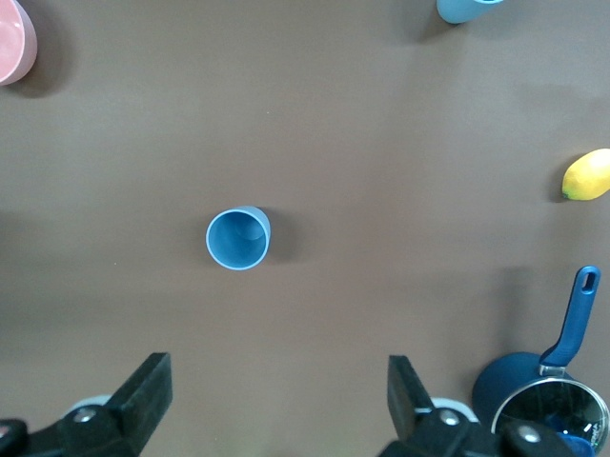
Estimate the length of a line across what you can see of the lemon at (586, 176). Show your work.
Real size: about 6.4 cm
Endpoints: (586, 154), (586, 200)
Size in the image = 200 - 154 = 46 px
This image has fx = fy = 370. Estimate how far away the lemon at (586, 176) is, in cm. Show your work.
Distance = focal length * real size / size in the image = 370 * 6.4 / 46 = 51.5 cm
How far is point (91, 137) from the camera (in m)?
0.538
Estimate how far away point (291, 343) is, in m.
0.603
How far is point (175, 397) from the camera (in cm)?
62.8
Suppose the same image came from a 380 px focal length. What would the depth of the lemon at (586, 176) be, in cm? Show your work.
Distance = focal length * real size / size in the image = 380 * 6.4 / 46 = 52.9 cm
